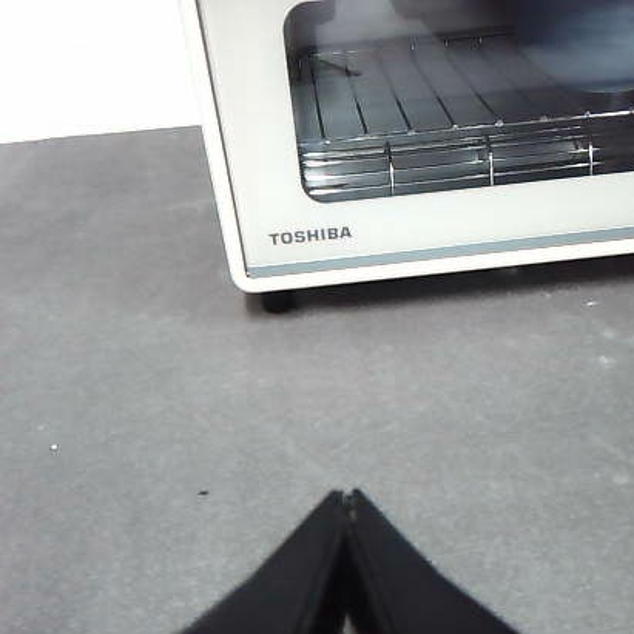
1. In the wrist image, what vertical offset does the blue bowl at <605, 43> have from the end effector's pointing axis in mm? A rough figure will do.
Up by 98 mm
2. Estimate the left/right move needed to align the gripper with the blue bowl at <605, 43>. I need it in mm. A rough figure will do.
Right by 116 mm
3. In the direction the gripper is pointing, how far off is the blue bowl at <605, 43> in mm? A rough figure will do.
~228 mm
